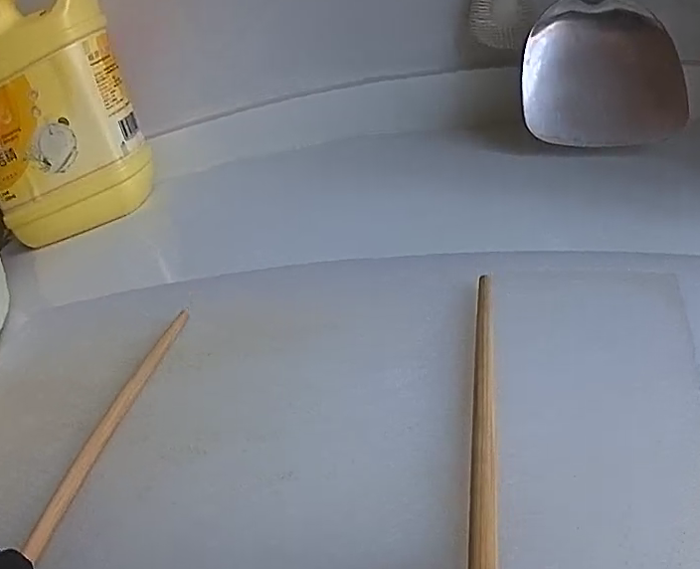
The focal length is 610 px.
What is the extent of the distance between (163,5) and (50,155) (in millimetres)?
137

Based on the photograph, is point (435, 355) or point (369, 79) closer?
point (435, 355)

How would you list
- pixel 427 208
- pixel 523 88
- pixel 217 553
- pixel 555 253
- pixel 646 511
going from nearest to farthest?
pixel 646 511 → pixel 217 553 → pixel 555 253 → pixel 427 208 → pixel 523 88

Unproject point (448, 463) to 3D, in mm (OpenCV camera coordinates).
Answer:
(26, 47, 154)

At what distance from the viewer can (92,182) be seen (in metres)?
0.430

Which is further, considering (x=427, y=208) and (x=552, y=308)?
(x=427, y=208)

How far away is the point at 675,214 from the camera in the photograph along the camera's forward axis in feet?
0.842

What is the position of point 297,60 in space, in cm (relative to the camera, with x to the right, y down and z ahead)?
(-4.4, -16.9, 43.6)

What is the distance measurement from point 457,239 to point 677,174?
0.131 meters

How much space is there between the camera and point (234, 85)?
456 millimetres

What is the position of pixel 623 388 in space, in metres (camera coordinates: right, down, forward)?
(0.078, 0.028, 0.161)

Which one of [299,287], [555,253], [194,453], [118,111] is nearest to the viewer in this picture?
[194,453]

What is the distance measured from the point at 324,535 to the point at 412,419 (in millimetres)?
44

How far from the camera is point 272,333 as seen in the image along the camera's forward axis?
228mm

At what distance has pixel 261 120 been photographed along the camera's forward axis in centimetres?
45.7

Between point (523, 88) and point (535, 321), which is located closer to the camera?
point (535, 321)

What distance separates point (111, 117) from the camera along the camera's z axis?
16.35 inches

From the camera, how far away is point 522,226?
0.893ft

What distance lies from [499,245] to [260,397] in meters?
0.126

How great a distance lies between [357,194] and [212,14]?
0.211 m

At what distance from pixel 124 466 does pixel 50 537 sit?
0.117ft

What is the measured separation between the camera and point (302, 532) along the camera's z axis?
147 millimetres

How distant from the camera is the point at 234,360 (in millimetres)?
221
